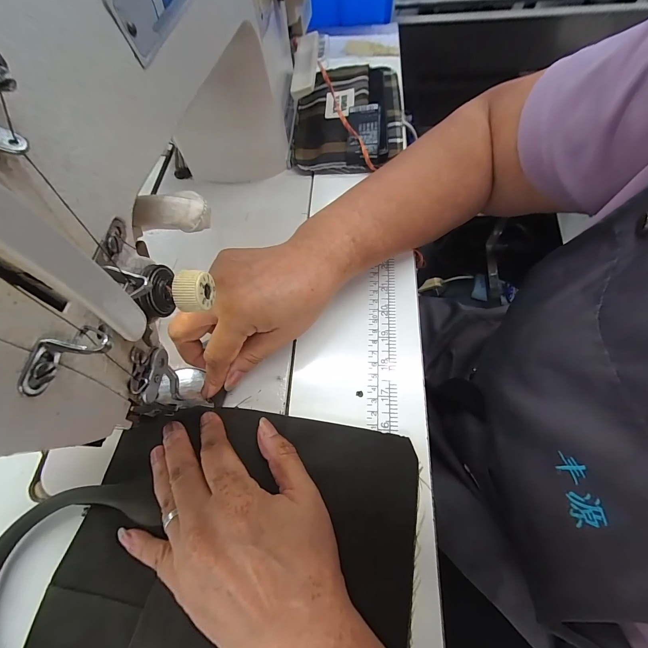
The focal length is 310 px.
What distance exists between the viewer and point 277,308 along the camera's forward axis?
0.693 ft

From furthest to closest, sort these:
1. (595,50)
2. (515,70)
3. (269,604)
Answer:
(515,70), (595,50), (269,604)

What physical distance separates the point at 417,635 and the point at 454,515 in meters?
0.144

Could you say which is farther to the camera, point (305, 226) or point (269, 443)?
point (305, 226)

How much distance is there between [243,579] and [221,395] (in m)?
0.124

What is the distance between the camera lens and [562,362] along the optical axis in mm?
184

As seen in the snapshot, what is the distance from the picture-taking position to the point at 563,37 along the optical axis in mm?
617

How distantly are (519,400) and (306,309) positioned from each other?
0.165 metres

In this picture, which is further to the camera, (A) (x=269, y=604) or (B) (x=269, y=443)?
(B) (x=269, y=443)

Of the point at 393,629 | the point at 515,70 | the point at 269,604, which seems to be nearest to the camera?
the point at 269,604

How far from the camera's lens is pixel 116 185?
0.414ft

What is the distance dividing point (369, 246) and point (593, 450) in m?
0.190

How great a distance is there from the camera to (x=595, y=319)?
170mm

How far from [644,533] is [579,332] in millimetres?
102

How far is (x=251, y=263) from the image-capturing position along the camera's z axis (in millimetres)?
228

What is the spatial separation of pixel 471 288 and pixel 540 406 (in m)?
1.002

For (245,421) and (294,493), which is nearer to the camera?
(294,493)

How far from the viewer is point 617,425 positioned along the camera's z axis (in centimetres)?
15.4

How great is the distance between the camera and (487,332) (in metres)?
0.427

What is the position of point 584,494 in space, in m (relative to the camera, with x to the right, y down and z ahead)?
(0.145, 0.095, 0.164)

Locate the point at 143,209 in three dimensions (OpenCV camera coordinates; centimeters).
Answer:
(-9.1, -5.7, 16.0)

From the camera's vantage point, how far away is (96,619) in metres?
0.187

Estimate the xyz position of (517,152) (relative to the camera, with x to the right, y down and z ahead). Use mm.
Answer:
(157, -140, 249)
